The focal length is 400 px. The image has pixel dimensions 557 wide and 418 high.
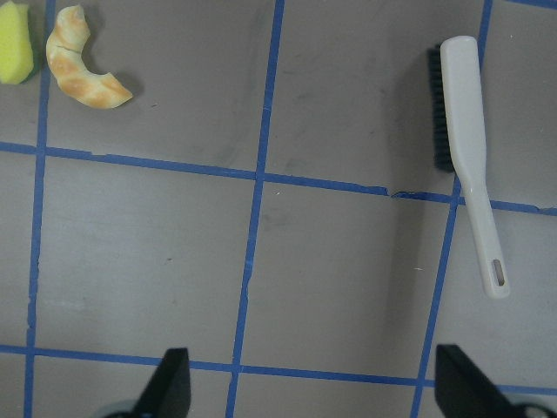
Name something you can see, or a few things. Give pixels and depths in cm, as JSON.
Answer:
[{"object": "brush", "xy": [466, 148], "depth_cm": 43.0}]

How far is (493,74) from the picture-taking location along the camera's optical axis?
47.3 cm

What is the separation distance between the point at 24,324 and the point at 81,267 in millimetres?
98

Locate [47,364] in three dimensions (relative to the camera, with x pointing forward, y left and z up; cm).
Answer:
(48.3, 28.6, -19.1)

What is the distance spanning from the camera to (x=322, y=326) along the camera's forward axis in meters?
0.50

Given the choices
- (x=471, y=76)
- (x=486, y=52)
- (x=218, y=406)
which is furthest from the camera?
(x=218, y=406)

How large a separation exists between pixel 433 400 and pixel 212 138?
43.8cm

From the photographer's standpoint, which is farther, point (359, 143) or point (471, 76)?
point (359, 143)

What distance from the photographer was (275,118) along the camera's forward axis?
462mm

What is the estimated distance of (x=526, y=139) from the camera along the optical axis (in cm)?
48.7

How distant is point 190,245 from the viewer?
1.560 ft

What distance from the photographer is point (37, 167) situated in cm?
45.1

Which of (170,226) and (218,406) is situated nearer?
(170,226)

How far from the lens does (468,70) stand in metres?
0.42

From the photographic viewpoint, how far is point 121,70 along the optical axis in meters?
0.45

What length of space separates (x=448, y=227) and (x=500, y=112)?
5.92 inches

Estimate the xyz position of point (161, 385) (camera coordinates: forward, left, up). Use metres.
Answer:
(0.118, 0.036, -0.052)

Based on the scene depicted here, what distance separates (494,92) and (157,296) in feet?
1.54
